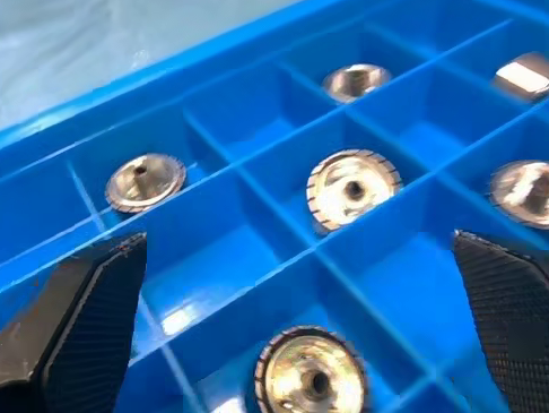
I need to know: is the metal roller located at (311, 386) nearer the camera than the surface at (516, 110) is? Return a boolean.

true

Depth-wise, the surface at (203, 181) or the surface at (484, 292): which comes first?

the surface at (484, 292)

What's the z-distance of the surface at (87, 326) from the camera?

around 0.070 meters

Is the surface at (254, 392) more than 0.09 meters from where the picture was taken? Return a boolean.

true

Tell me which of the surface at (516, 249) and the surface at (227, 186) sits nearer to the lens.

the surface at (516, 249)

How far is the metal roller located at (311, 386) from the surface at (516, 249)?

around 0.079 meters

